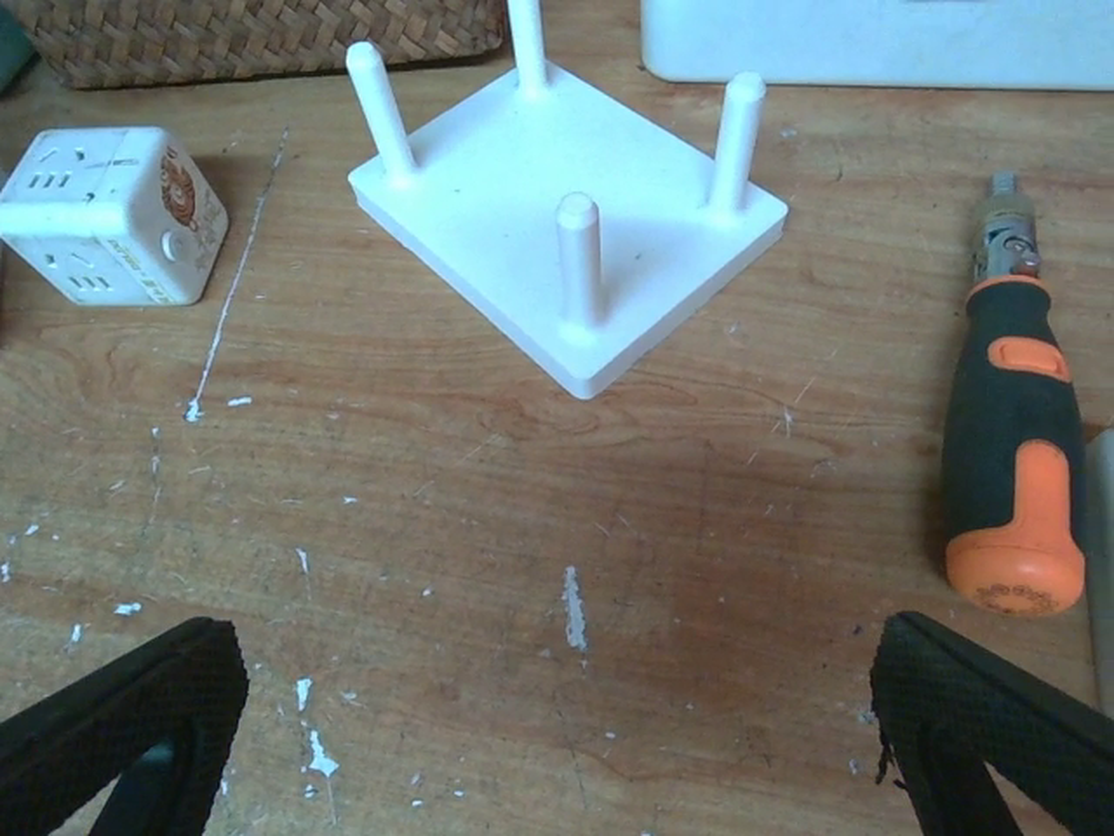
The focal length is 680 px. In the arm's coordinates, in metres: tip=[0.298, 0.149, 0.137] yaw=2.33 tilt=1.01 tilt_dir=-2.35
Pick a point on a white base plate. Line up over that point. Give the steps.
White base plate: at (500, 157)
Where the gripper would land: (588, 737)
Gap right in the picture ≈ -0.034 m
Gap up in the picture ≈ 0.236 m
Picture right, in the arm's axes = (cos(yaw), sin(yaw)) = (cos(2.33), sin(2.33)) = (-0.688, 0.725)
Picture up, in the arm's axes = (-sin(yaw), cos(yaw)) = (-0.725, -0.688)
Move = gap right × picture right + gap up × picture up = -0.034 × (-0.688, 0.725) + 0.236 × (-0.725, -0.688) = (-0.148, -0.187) m
New position = tip + move = (0.298, 0.149) + (-0.148, -0.187) = (0.150, -0.038) m
Length of the move = √((-0.148)² + (-0.187)²) = 0.238 m
Lined up to begin with (within 0.02 m)? 0.238 ≥ 0.02, so no
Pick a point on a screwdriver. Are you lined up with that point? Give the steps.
Screwdriver: at (1012, 478)
Where the gripper would land: (588, 737)
Gap right in the picture ≈ 0.126 m
Gap up in the picture ≈ 0.064 m
Picture right, in the arm's axes = (cos(yaw), sin(yaw)) = (cos(2.33), sin(2.33)) = (-0.688, 0.725)
Picture up, in the arm's axes = (-sin(yaw), cos(yaw)) = (-0.725, -0.688)
Move = gap right × picture right + gap up × picture up = 0.126 × (-0.688, 0.725) + 0.064 × (-0.725, -0.688) = (-0.133, 0.047) m
New position = tip + move = (0.298, 0.149) + (-0.133, 0.047) = (0.165, 0.196) m
Length of the move = √((-0.133)² + 0.047²) = 0.141 m
Lined up (within 0.02 m)? 0.141 ≥ 0.02, so no
